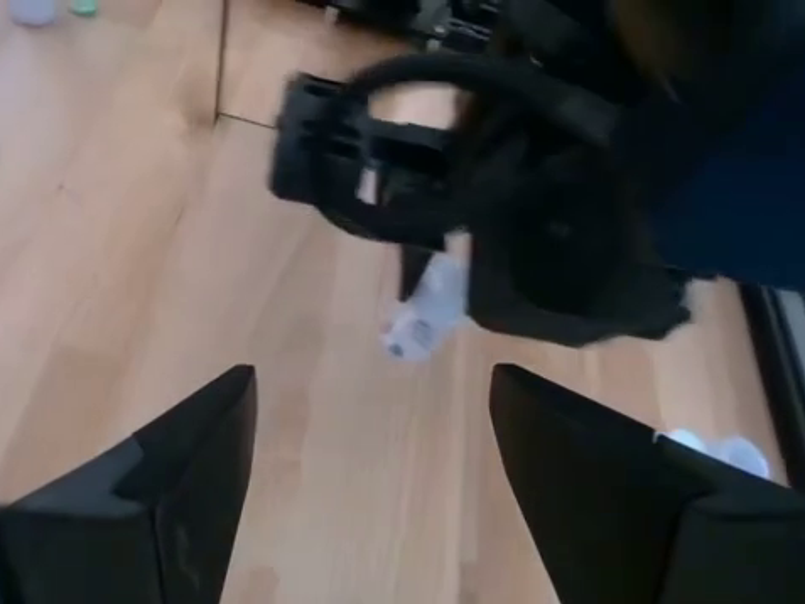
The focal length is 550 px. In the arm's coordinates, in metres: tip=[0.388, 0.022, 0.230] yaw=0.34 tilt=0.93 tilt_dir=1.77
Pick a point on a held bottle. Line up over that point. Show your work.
Held bottle: pixel (424, 316)
Where the gripper would land: (273, 537)
Offset right in the picture ≈ 0.067 m
Offset up in the picture ≈ 0.102 m
Picture right, in the arm's axes = (cos(yaw), sin(yaw)) = (cos(0.34), sin(0.34)) = (0.943, 0.333)
Picture up, in the arm's axes = (-sin(yaw), cos(yaw)) = (-0.333, 0.943)
Move = offset right × picture right + offset up × picture up = 0.067 × (0.943, 0.333) + 0.102 × (-0.333, 0.943) = (0.029, 0.118) m
New position = tip + move = (0.388, 0.022) + (0.029, 0.118) = (0.417, 0.140) m
Distance to move = √(0.029² + 0.118²) = 0.122 m
Already lined up (within 0.02 m)? 0.122 ≥ 0.02, so no
